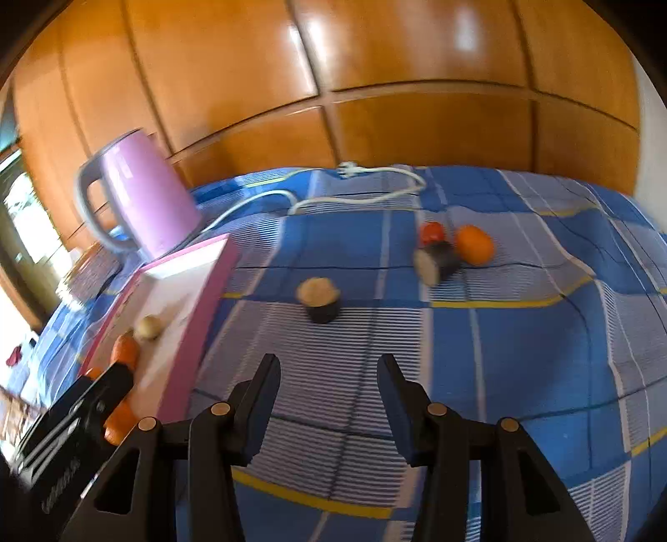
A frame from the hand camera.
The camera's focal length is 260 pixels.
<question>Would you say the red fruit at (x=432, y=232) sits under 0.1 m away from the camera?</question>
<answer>No</answer>
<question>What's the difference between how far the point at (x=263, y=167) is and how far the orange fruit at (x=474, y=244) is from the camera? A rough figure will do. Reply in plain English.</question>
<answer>Seen from the camera, the point at (x=263, y=167) lies further off than the orange fruit at (x=474, y=244) by about 0.27 m.</answer>
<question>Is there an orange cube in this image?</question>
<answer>No</answer>
